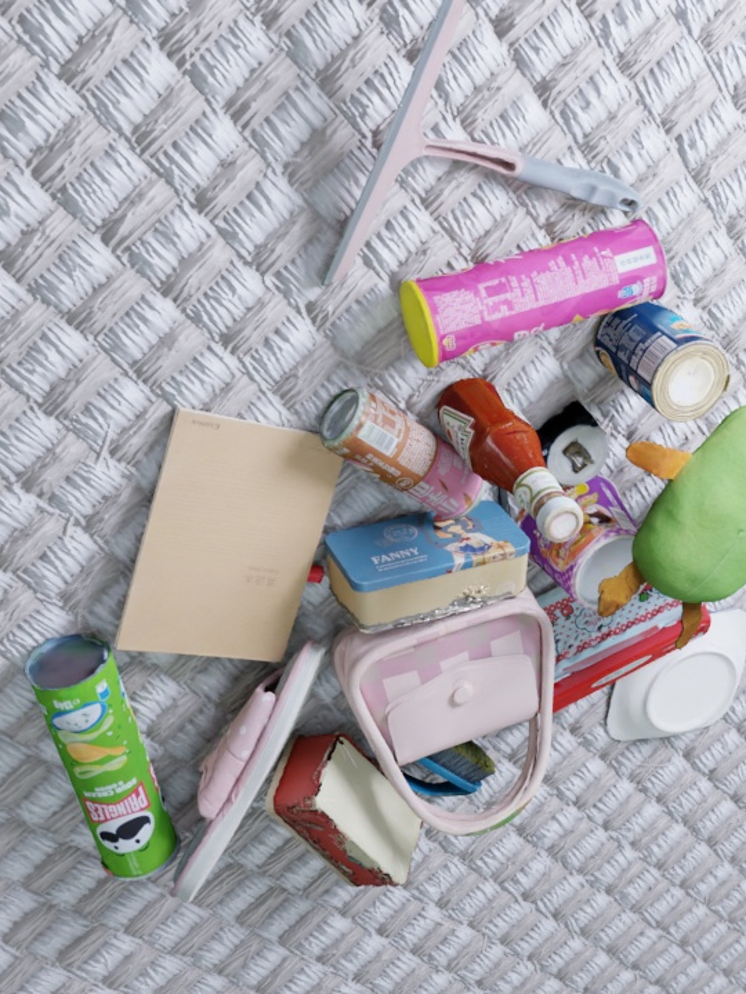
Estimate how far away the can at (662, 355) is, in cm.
108.5
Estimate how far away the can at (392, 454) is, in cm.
106.4
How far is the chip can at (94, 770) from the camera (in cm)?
109.1
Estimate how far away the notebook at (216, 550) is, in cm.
105.2
